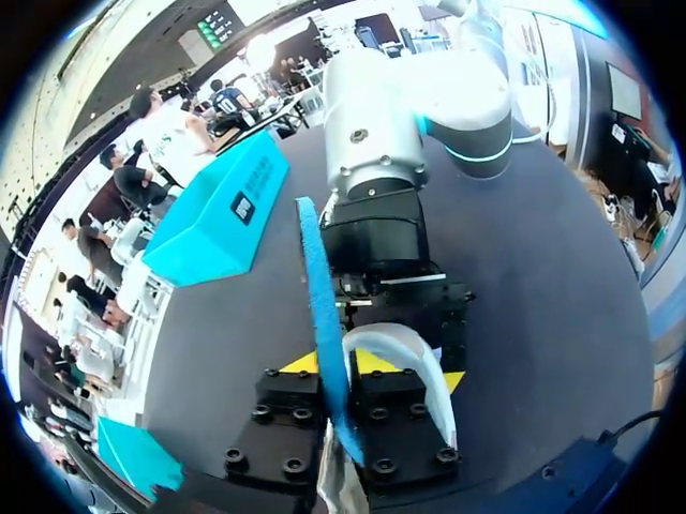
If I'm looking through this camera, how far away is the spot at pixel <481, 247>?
24.7 cm
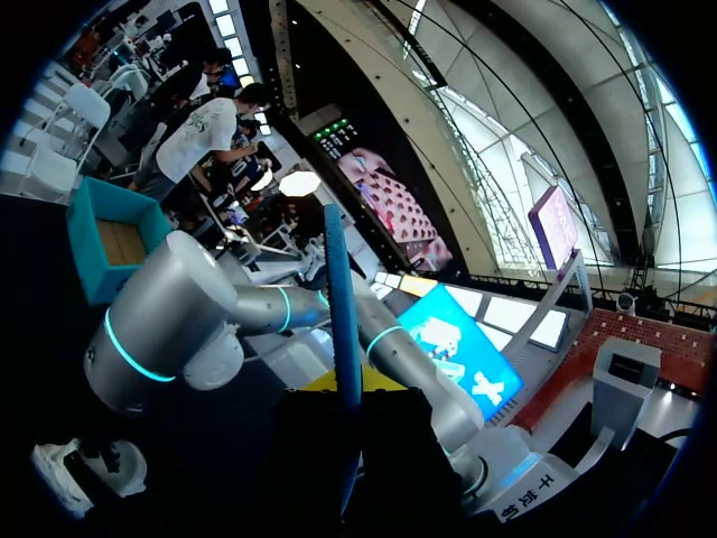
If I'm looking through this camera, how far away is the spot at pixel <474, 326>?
150.4 cm
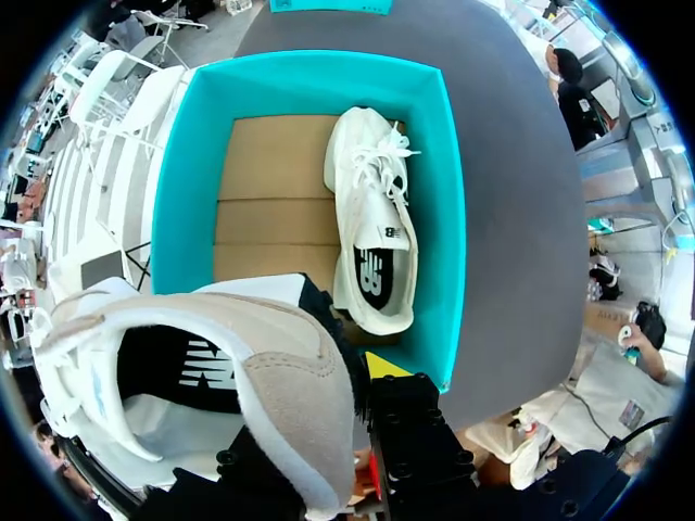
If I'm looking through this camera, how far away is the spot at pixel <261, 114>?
28.9 cm
